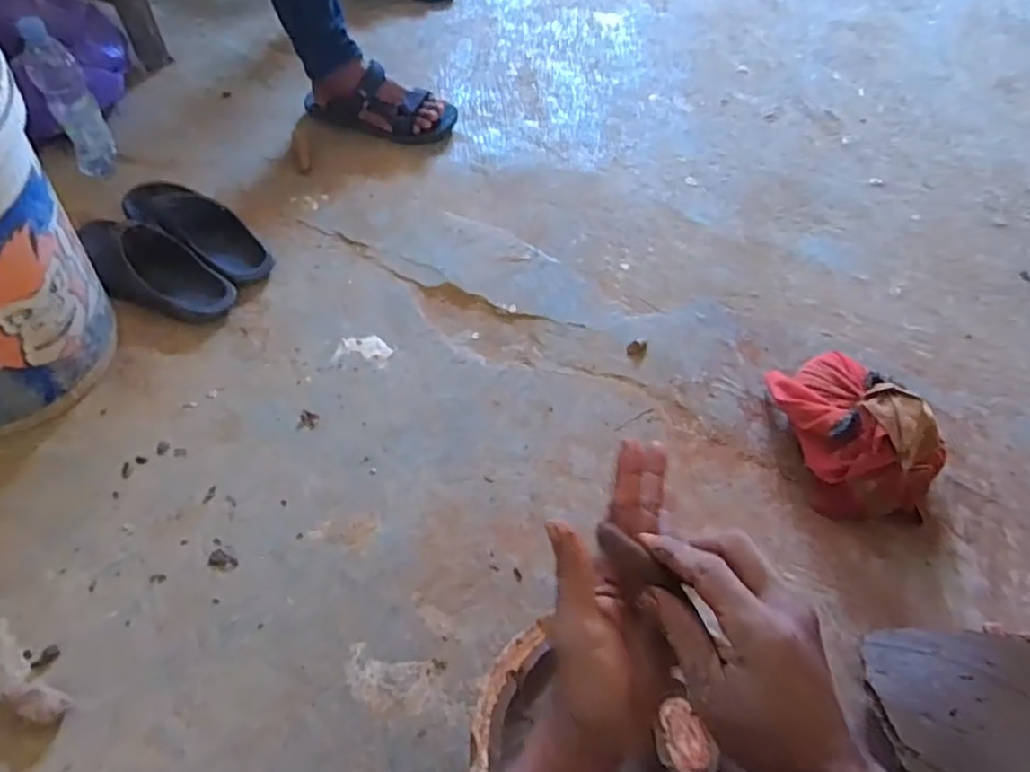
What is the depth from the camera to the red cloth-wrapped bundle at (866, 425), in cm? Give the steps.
Edges: (764, 374), (922, 517)
Physical span parallel to the image plane ≈ 25.5 cm
Apparent span = √((922 - 764)² + (517 - 374)²) = 213 px
Focal length ≈ 670 px
Depth = focal length × physical span / apparent span = 670 × 25.5 / 213 = 80.2 cm
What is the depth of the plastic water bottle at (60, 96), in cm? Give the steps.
Edges: (23, 16), (110, 172)
Physical span parallel to the image plane ≈ 26.2 cm
Apparent span = √((110 - 23)² + (172 - 16)²) = 179 px
Depth = focal length × physical span / apparent span = 670 × 26.2 / 179 = 98.1 cm
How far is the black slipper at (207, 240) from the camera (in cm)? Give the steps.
Edges: (132, 187), (270, 273)
Physical span parallel to the image plane ≈ 23.7 cm
Apparent span = √((270 - 132)² + (273 - 187)²) = 163 px
Depth = focal length × physical span / apparent span = 670 × 23.7 / 163 = 97.4 cm
